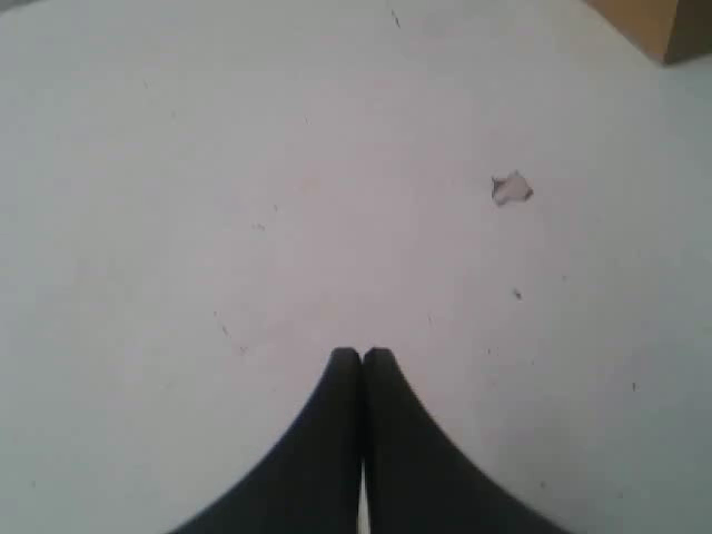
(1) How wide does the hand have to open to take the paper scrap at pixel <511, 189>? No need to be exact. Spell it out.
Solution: two centimetres
